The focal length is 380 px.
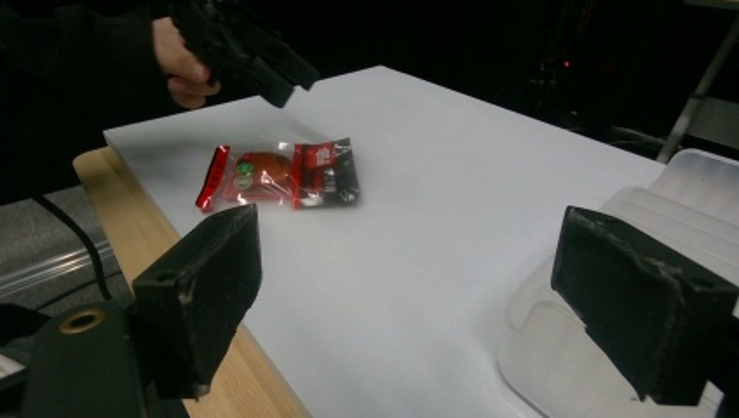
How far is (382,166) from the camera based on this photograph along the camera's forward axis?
0.444 m

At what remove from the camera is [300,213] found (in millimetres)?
370

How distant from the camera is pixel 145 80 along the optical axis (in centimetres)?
35.7

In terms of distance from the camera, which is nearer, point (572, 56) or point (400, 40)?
point (400, 40)

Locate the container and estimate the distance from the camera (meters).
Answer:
[663, 199], 0.285 meters

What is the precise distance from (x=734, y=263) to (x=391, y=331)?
225mm

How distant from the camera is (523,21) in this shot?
4.935 feet

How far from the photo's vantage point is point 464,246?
335 mm

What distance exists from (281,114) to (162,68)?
0.224 m

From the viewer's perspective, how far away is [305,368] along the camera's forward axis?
240mm

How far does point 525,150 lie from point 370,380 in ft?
1.203

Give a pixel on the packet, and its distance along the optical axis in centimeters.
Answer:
(283,175), 38.8 centimeters

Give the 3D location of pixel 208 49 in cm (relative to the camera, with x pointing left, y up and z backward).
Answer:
(13.5, 13.5, -31.7)

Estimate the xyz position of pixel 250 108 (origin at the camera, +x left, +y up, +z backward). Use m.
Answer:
(0.179, 0.154, -0.575)

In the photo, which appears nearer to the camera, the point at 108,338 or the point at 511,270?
the point at 108,338

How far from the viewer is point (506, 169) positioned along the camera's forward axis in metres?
0.444

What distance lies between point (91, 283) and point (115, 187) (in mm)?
921

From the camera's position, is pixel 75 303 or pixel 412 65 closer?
pixel 75 303

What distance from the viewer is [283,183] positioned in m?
0.382
